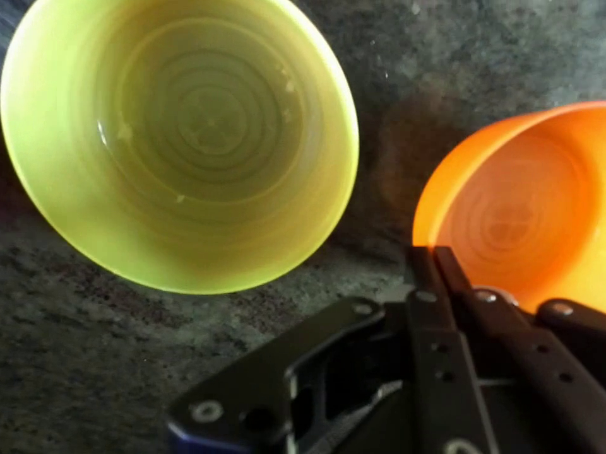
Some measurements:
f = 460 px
Input: Which is the far one, pixel 120,300 or pixel 574,210?
(A) pixel 574,210
(B) pixel 120,300
Output: (B)
Input: what is distance of pixel 375,199 to the camera
(A) 95.5 cm
(B) 47.1 cm
(C) 193.9 cm
(D) 23.2 cm
Output: (D)
Input: camera to pixel 272,47 distance pls
(A) 33.7 cm
(B) 59.6 cm
(C) 19.1 cm
(D) 105.4 cm
Output: (C)
